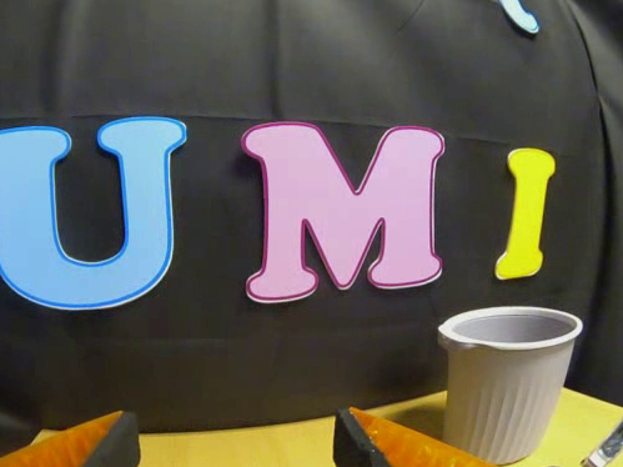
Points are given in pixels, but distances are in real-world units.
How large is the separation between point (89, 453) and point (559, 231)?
927 millimetres

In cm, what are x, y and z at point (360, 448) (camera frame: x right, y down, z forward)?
(1.9, 7.7, 11.0)

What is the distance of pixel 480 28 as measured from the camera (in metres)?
0.658

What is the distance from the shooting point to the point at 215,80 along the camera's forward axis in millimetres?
509

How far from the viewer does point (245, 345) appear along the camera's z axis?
57.9 cm

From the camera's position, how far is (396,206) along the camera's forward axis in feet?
2.052

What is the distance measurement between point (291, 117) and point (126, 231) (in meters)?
0.294

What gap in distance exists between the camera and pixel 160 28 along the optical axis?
47.5 cm

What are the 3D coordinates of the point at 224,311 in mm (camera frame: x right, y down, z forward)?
(-124, 129, 557)

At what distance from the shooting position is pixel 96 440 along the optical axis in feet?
0.322

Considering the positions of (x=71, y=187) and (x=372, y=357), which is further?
(x=372, y=357)

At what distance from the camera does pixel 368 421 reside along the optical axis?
0.128m

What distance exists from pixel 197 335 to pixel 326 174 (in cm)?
32.8

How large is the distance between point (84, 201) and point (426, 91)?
1.899 feet

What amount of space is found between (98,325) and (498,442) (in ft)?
2.071

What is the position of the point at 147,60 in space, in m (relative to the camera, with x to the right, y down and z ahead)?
(-0.215, -0.278, 0.474)

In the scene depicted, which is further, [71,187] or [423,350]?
[423,350]

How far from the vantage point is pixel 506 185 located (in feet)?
2.306

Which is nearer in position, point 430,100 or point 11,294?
point 11,294

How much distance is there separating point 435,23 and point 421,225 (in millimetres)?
428

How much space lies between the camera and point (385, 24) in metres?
0.598
